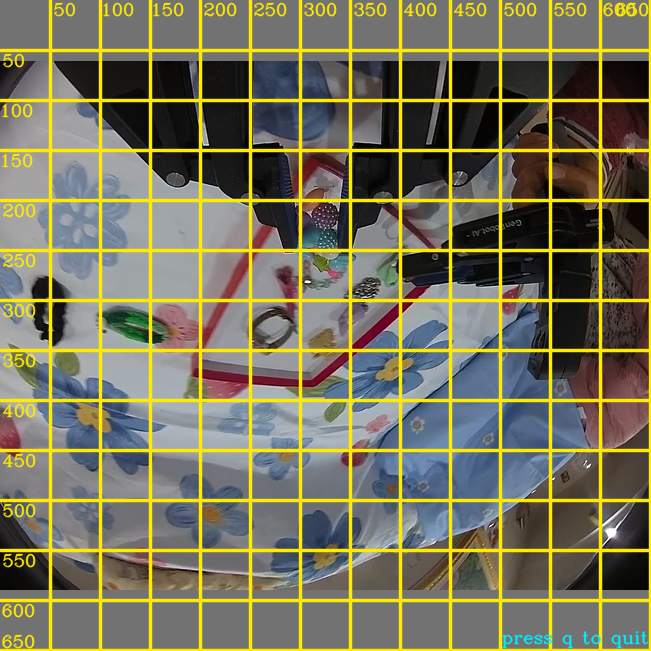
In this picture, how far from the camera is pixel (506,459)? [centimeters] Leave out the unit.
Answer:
53.6
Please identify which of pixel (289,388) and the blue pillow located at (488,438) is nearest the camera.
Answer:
pixel (289,388)
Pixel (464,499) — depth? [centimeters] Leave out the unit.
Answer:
60.0
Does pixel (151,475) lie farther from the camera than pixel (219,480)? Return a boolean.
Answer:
false
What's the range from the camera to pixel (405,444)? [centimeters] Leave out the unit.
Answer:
64.1
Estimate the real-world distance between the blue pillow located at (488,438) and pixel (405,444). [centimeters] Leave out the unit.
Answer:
31.4
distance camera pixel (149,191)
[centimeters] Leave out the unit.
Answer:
14.8
